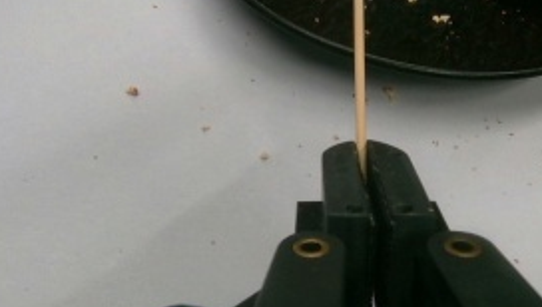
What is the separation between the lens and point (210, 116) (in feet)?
0.53

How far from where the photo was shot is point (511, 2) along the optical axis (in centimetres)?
18.1

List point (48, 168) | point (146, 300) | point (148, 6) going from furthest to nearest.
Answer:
point (148, 6) → point (48, 168) → point (146, 300)

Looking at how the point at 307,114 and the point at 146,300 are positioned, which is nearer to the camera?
the point at 146,300

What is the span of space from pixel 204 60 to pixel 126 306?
0.10 metres

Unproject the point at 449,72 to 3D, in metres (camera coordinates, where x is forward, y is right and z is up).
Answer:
(0.142, 0.061, 0.028)

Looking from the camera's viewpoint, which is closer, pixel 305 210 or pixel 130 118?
pixel 305 210

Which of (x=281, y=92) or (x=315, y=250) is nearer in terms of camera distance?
(x=315, y=250)

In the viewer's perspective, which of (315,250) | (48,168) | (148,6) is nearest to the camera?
(315,250)

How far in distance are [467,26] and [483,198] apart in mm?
74

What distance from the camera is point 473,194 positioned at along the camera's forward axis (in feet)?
0.47

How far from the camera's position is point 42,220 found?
14.0 centimetres

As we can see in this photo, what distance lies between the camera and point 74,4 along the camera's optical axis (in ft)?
0.63

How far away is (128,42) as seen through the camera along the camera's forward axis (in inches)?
7.11

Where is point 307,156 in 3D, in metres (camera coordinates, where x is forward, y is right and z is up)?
(0.152, 0.013, -0.001)

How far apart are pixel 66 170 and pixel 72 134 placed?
0.047 ft

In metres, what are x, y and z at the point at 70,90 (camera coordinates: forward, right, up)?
(0.167, -0.073, 0.023)

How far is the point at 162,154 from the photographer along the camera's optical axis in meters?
0.15

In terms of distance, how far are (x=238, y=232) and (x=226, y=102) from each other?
52 mm

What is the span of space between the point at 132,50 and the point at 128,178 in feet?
0.19

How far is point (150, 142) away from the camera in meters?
0.15

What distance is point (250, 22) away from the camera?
18.8 cm

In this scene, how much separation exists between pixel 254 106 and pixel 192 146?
0.03 meters
